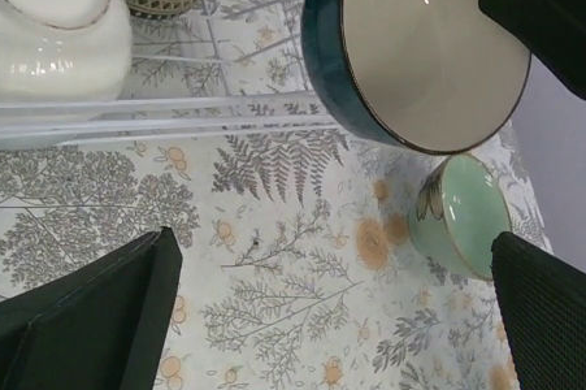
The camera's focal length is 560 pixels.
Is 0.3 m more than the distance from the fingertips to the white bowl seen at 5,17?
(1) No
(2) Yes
(2) Yes
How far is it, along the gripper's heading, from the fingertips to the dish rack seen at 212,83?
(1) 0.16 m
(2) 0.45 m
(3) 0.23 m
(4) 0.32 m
(3) 0.23 m
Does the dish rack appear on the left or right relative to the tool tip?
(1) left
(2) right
(1) left
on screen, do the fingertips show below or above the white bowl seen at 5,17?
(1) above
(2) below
(2) below
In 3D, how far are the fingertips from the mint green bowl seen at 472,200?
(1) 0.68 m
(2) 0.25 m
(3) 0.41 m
(3) 0.41 m
